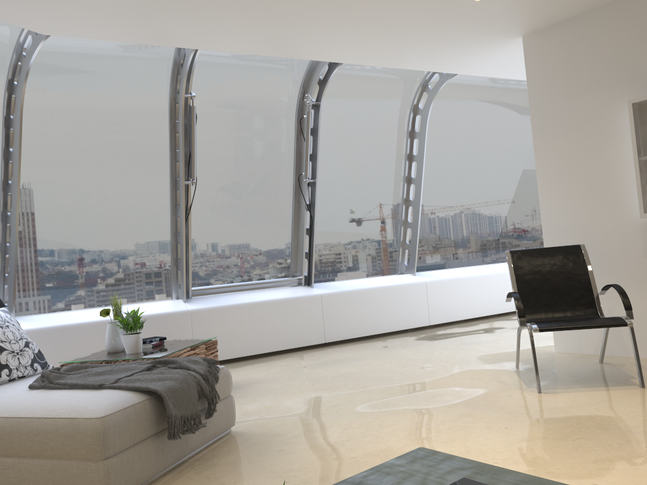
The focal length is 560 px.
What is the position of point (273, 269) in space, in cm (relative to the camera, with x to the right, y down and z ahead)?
(-60, 33, 682)

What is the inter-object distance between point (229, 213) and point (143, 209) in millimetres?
952

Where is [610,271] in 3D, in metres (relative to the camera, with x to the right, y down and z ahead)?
(2.39, 0.24, 4.67)

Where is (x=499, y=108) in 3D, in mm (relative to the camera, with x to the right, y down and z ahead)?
(2469, -1884, 7862)

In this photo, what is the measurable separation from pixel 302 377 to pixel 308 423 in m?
1.41

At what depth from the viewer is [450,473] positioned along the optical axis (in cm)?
250

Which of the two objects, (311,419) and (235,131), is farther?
(235,131)

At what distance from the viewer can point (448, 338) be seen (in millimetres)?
6372

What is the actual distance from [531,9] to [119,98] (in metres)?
3.89

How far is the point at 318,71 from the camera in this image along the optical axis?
6078 millimetres

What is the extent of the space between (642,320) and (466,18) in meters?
2.84

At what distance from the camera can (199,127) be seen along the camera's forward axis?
6.03 metres

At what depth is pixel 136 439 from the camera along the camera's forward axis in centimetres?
264

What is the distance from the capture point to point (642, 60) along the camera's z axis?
14.5 ft

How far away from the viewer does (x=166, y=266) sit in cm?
619

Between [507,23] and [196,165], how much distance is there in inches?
128

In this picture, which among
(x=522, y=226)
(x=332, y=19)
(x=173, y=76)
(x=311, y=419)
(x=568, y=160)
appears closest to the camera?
(x=311, y=419)

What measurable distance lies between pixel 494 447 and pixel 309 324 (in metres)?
3.81

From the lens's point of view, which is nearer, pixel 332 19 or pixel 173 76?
pixel 332 19

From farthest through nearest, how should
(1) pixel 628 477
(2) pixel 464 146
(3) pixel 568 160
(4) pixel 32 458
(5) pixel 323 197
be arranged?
(2) pixel 464 146
(5) pixel 323 197
(3) pixel 568 160
(4) pixel 32 458
(1) pixel 628 477

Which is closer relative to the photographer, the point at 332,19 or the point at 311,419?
the point at 311,419

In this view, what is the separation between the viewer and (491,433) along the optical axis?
302 centimetres

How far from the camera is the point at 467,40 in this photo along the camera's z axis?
5.14 metres
